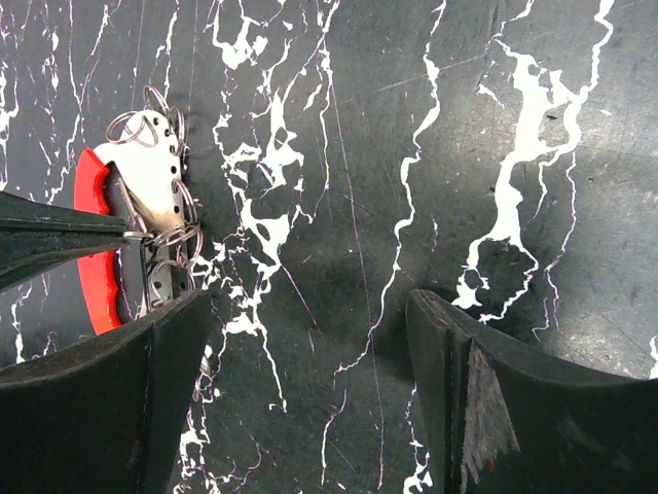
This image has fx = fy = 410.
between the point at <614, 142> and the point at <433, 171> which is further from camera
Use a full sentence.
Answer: When the point at <614, 142> and the point at <433, 171> are compared by camera distance, the farther is the point at <433, 171>.
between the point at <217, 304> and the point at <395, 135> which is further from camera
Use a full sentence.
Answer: When the point at <217, 304> and the point at <395, 135> are compared by camera distance, the farther is the point at <217, 304>.
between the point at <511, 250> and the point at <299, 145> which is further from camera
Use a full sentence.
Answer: When the point at <511, 250> and the point at <299, 145> are compared by camera distance, the farther is the point at <299, 145>.
